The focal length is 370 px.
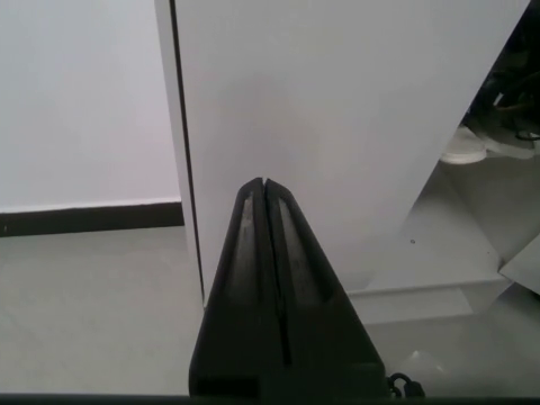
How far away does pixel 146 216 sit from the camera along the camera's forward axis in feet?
2.151

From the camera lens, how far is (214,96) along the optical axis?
9.83 inches

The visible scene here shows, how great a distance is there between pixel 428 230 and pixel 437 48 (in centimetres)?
39.3

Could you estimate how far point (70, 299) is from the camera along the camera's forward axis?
0.590 meters

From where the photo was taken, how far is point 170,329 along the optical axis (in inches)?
23.09

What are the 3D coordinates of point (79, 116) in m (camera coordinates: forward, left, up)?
(0.506, 0.279, 0.126)

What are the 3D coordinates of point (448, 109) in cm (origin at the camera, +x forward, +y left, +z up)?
(29.8, -13.8, 7.2)

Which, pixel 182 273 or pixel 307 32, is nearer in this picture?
pixel 307 32

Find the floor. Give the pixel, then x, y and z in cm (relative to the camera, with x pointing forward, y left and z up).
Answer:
(33, 304), at (57.8, 40.5, -17.4)

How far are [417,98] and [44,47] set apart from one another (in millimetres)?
441

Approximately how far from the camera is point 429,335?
651mm

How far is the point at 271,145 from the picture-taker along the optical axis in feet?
0.960

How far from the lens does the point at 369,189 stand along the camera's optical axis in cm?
35.4

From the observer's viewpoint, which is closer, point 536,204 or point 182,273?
point 536,204

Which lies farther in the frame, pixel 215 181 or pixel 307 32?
pixel 215 181

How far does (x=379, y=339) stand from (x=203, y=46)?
570 mm

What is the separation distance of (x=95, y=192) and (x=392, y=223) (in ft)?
1.580

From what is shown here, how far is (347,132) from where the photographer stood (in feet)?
0.974
